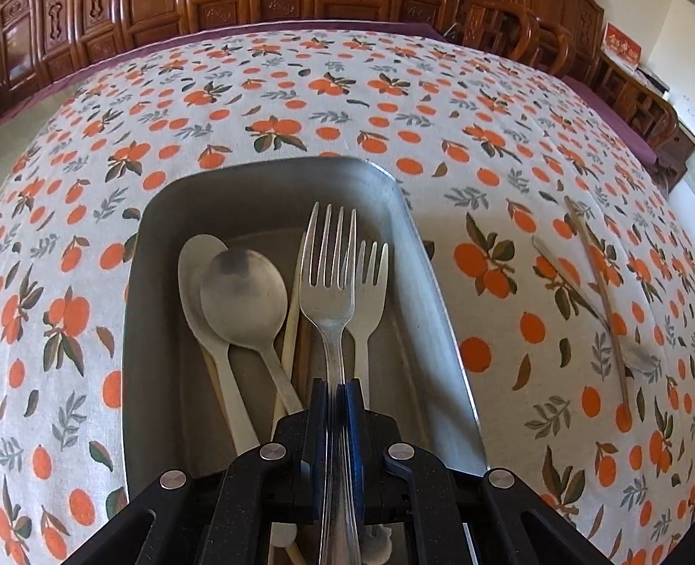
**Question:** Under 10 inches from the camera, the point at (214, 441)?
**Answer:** yep

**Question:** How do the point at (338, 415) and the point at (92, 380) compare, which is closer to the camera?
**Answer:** the point at (338, 415)

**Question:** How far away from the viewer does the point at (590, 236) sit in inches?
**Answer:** 9.2 inches

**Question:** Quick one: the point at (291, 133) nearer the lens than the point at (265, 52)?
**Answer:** yep

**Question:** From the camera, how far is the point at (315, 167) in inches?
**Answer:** 6.2 inches

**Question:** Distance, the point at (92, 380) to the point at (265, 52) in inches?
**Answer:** 17.6 inches

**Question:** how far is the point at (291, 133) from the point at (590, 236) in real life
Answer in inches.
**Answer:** 11.1 inches

